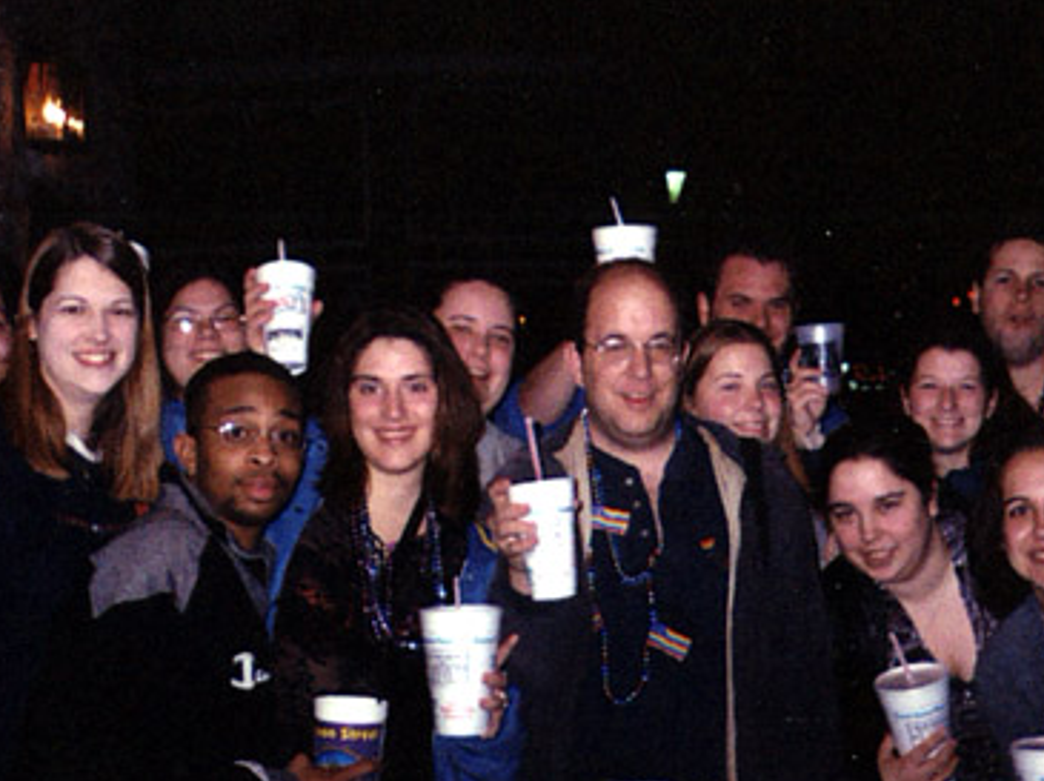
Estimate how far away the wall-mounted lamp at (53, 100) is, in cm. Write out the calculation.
Opposite edges: (43, 61), (43, 145)
Physical span ~ 38.0 cm
Span in the image = 145 - 61 = 84 px
Focal length ~ 1350 px
Depth = focal length * physical span / span in the image = 1350 * 38.0 / 84 = 610.7 cm
